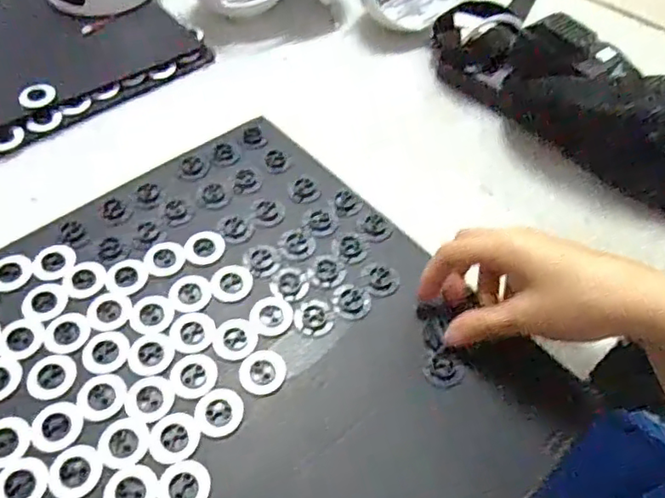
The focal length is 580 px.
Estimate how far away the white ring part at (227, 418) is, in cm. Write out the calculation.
Edges: (219, 388), (219, 438)
Real size: about 3.1 cm
Size in the image = 438 - 388 = 50 px
Distance = focal length * real size / size in the image = 580 * 3.1 / 50 = 36.0 cm
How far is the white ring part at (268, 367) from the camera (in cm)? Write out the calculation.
Edges: (238, 372), (287, 372)
Real size: about 3.1 cm
Size in the image = 287 - 238 = 49 px
Distance = focal length * real size / size in the image = 580 * 3.1 / 49 = 36.7 cm
